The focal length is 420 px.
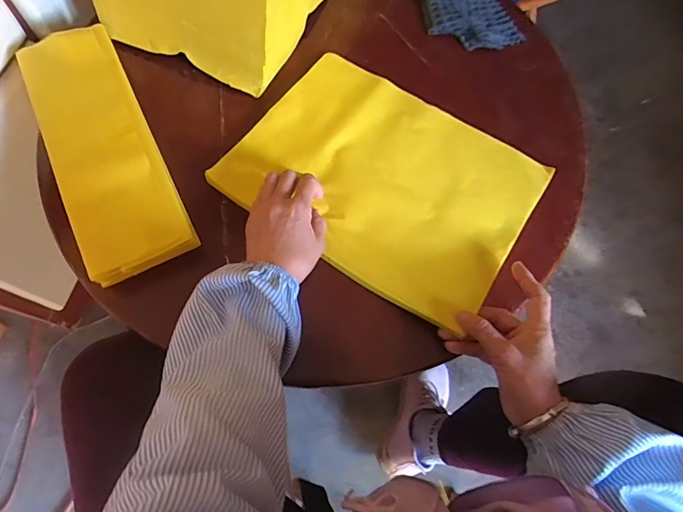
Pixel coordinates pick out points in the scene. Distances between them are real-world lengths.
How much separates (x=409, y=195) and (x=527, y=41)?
32.2 centimetres

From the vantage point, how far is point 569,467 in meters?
0.37

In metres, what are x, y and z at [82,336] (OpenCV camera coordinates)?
(-0.611, 0.190, 0.938)

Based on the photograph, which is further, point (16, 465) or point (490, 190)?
point (16, 465)

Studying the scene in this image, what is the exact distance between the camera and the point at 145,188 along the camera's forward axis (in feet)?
1.52

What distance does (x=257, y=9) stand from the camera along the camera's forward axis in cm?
45.3

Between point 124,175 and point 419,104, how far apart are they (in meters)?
0.39

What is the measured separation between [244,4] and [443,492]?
3.119ft

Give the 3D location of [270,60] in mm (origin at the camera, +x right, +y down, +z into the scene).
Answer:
(-93, -253, 529)

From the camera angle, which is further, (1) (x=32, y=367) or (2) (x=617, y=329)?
(2) (x=617, y=329)

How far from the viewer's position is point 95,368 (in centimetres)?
42.6

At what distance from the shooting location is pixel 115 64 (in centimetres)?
52.9

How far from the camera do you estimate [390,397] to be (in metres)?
0.92

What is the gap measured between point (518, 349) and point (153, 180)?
433 mm

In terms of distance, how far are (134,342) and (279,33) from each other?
40.9 centimetres

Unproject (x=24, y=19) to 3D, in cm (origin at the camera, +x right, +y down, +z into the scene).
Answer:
(-45.6, -34.0, 56.0)

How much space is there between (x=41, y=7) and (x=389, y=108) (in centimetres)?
53.2

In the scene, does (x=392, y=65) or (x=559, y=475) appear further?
(x=392, y=65)

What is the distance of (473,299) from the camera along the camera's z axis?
0.48 m

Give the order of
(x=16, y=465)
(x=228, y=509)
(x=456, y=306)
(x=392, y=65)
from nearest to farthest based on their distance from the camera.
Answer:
1. (x=228, y=509)
2. (x=456, y=306)
3. (x=392, y=65)
4. (x=16, y=465)

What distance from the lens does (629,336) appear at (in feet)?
3.72

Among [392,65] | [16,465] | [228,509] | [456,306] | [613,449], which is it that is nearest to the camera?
[228,509]

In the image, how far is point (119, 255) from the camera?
44.0cm
